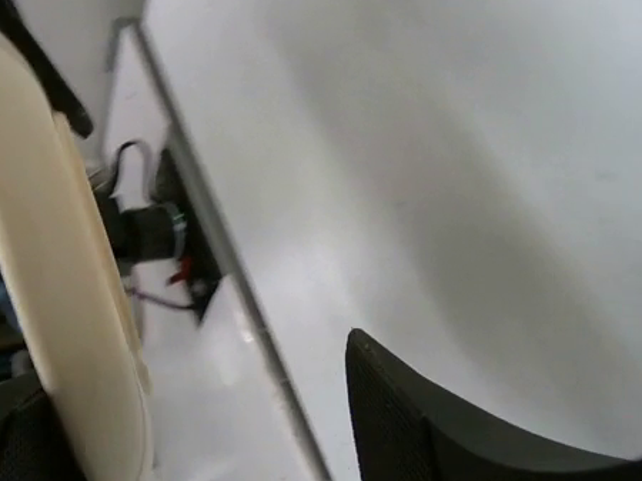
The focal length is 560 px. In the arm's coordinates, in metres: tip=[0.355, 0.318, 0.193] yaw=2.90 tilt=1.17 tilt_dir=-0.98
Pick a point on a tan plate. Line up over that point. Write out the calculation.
Tan plate: pixel (26, 170)
Going straight down, the gripper lands at: (601, 274)
Offset right in the image ≈ 0.008 m, after correcting for the viewing angle (in raw pixels, the point is left of the landing spot)
Offset up in the image ≈ 0.045 m
Image right, in the arm's axes = (cos(yaw), sin(yaw)) = (cos(2.90), sin(2.90)) = (-0.971, 0.239)
Image up, in the arm's axes = (-sin(yaw), cos(yaw)) = (-0.239, -0.971)
Move = offset right · image right + offset up · image up = 0.008 · (-0.971, 0.239) + 0.045 · (-0.239, -0.971) = (-0.019, -0.042) m
New position = tip + move = (0.355, 0.318) + (-0.019, -0.042) = (0.336, 0.276) m
Length of the move = √((-0.019)² + (-0.042)²) = 0.046 m
Lined up before moving (within 0.02 m)? 0.046 ≥ 0.02, so no
